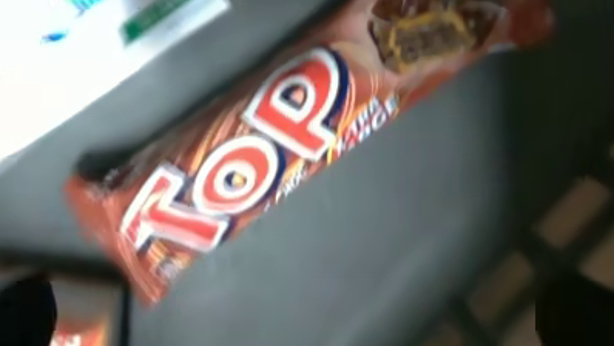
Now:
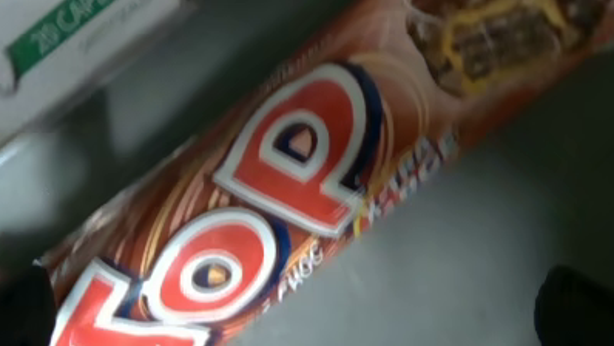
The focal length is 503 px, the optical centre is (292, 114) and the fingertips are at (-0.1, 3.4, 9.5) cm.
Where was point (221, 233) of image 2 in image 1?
[243, 151]
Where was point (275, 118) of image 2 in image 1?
[282, 79]
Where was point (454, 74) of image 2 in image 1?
[394, 59]
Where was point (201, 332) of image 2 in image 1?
[223, 220]
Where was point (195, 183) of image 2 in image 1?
[229, 117]
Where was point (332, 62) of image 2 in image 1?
[320, 46]
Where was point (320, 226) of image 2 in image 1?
[306, 151]
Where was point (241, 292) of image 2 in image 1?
[252, 193]
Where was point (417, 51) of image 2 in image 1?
[373, 43]
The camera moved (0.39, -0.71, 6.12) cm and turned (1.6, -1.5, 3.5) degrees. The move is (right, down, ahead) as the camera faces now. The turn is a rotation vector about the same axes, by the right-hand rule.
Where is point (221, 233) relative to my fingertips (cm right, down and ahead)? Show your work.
Same point in image 1: (243, 151)
Lens distortion: small
With the camera's turn undone = (243, 151) rotated by (-1.6, 1.5, -3.5) degrees = (259, 168)
Shift in y = 168 - 233 = -65 px
Pixels from centre = 168 - 114 = 54 px
Depth = (focal length · move down - pixels from centre · move ahead) / shift = (503 · (-0.71) - 54 · 6.12) / (-65) = (-357.13 - 330.48) / (-65) = -687.61 / (-65) = 10.6 cm
Right of the camera = (x - centre x) · depth / focal length = (221 - 292) · 10.6 / 503 = -1.5 cm
Down from the camera = (y - centre y) · depth / focal length = (233 - 114) · 10.6 / 503 = 2.5 cm
From the fingertips = (right, down, depth) - fingertips = (-1.5, 2.5, 10.6) - (-0.1, 3.4, 9.5) = (-1.4, -0.9, 1.1) cm
Would the fingertips close on that exact spot? maybe
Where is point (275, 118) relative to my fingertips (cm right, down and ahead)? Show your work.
Same point in image 1: (282, 79)
Lens distortion: small
With the camera's turn undone = (282, 79) rotated by (-1.6, 1.5, -3.5) degrees = (293, 93)
Shift in y = 93 - 118 = -25 px
Pixels from centre = 93 - 114 = -21 px
Depth = (focal length · move down - pixels from centre · move ahead) / shift = (503 · (-0.71) - (-21) · 6.12) / (-25) = (-357.13 - (-128.52)) / (-25) = -228.61 / (-25) = 9.1 cm
Right of the camera = (x - centre x) · depth / focal length = (275 - 292) · 9.1 / 503 = -0.3 cm
Down from the camera = (y - centre y) · depth / focal length = (118 - 114) · 9.1 / 503 = 0.1 cm
From the fingertips = (right, down, depth) - fingertips = (-0.3, 0.1, 9.1) - (-0.1, 3.4, 9.5) = (-0.2, -3.3, -0.4) cm
Would the fingertips close on that exact spot? no
